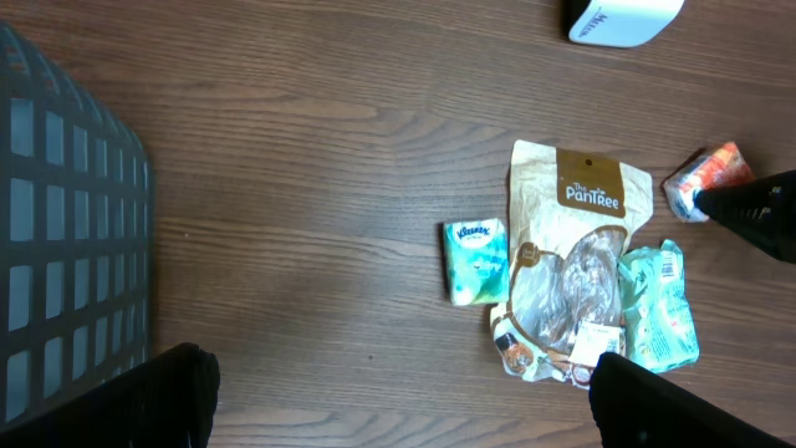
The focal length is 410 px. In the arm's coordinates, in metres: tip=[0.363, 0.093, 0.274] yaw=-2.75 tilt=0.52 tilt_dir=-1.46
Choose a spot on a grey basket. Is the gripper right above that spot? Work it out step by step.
Grey basket: at (76, 192)
Spot straight below the gripper: (351, 275)
Error right in the image ≈ -0.146 m
Error up in the image ≈ 0.054 m
Image right, in the arm's axes = (cos(yaw), sin(yaw)) = (cos(-2.75), sin(-2.75)) = (-0.924, -0.382)
Image up, in the arm's axes = (-sin(yaw), cos(yaw)) = (0.382, -0.924)
Move = error right × image right + error up × image up = -0.146 × (-0.924, -0.382) + 0.054 × (0.382, -0.924) = (0.156, 0.006) m
Goal = tip + move = (0.363, 0.093) + (0.156, 0.006) = (0.519, 0.099) m
Distance to move = √(0.156² + 0.006²) = 0.156 m
Lined up (within 0.02 m)? 0.156 ≥ 0.02, so no
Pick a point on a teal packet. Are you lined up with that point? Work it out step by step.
Teal packet: at (662, 334)
Spot straight below the gripper: (351, 275)
Error right in the image ≈ 0.299 m
Error up in the image ≈ -0.056 m
Image right, in the arm's axes = (cos(yaw), sin(yaw)) = (cos(-2.75), sin(-2.75)) = (-0.924, -0.382)
Image up, in the arm's axes = (-sin(yaw), cos(yaw)) = (0.382, -0.924)
Move = error right × image right + error up × image up = 0.299 × (-0.924, -0.382) + (-0.056) × (0.382, -0.924) = (-0.298, -0.062) m
Goal = tip + move = (0.363, 0.093) + (-0.298, -0.062) = (0.065, 0.031) m
Distance to move = √((-0.298)² + (-0.062)²) = 0.304 m
Lined up (within 0.02 m)? 0.304 ≥ 0.02, so no
